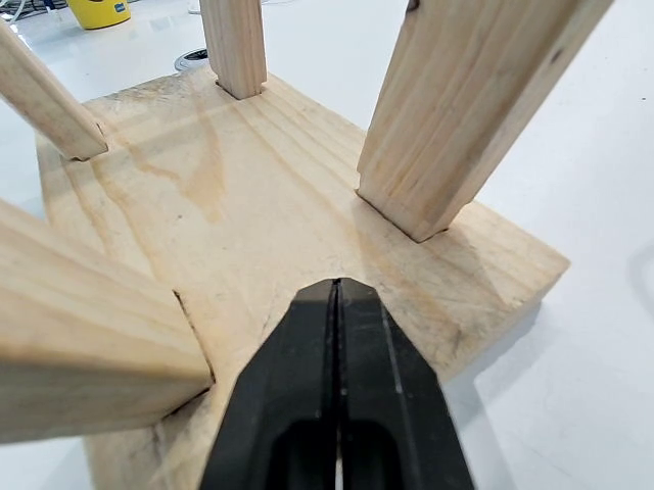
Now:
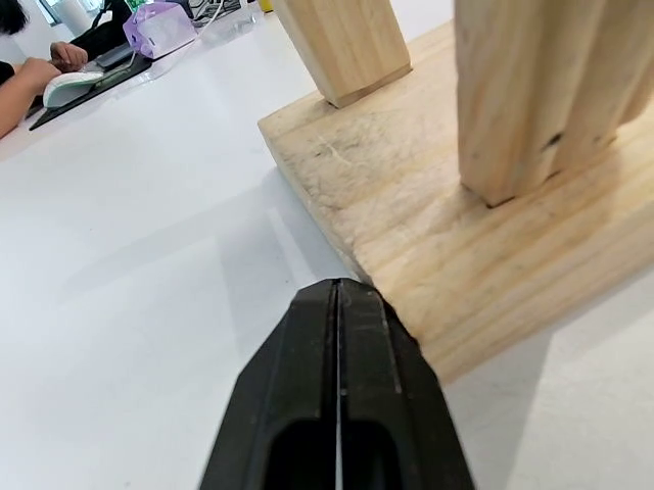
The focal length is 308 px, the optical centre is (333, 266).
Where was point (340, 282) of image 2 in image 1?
on the gripper
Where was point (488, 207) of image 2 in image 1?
moved
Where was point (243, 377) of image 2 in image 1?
on the gripper
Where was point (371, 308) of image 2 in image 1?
on the gripper
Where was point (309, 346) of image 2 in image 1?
on the gripper
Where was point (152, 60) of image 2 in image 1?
out of view
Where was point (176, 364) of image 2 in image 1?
out of view
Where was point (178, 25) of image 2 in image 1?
out of view
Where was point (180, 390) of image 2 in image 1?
out of view
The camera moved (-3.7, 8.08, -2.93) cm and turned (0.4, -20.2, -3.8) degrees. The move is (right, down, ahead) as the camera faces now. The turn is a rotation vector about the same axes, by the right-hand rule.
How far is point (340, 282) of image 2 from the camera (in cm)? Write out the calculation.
Same point in image 1: it moves with the camera, so can't triangulate
Estimated depth ≈ 8.5 cm
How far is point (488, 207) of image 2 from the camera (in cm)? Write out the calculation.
Same point in image 1: it moved, so can't triangulate
Estimated depth ≈ 8.5 cm
